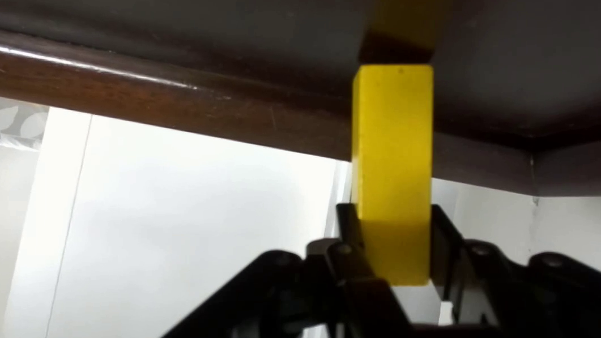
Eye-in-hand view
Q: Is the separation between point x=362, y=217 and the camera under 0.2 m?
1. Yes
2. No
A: 1
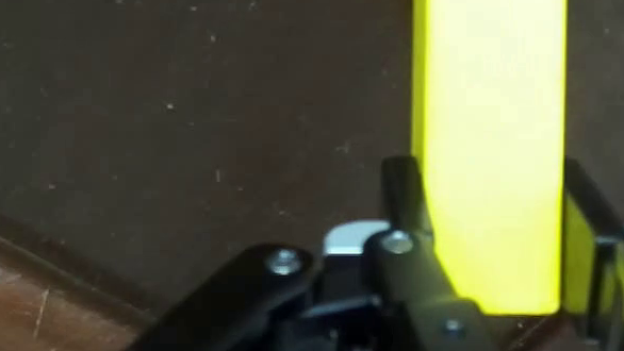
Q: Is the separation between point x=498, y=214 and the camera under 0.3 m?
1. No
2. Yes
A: 2
